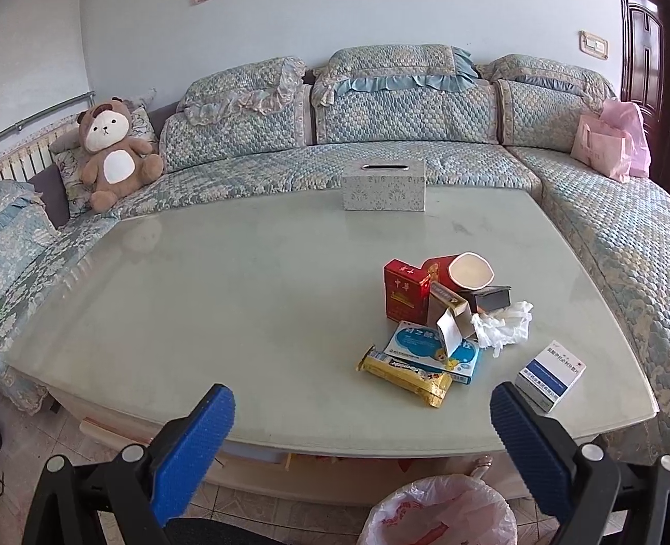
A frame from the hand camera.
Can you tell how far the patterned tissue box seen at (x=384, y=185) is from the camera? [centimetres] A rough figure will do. 68 cm
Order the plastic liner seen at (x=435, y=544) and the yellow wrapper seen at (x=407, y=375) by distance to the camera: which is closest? the yellow wrapper
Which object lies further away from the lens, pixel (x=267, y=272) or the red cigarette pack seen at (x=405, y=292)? pixel (x=267, y=272)
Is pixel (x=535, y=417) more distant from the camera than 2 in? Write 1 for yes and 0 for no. 1
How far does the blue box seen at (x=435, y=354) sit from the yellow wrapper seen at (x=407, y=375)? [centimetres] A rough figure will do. 5 cm
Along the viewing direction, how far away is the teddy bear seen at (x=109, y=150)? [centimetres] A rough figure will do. 140 cm
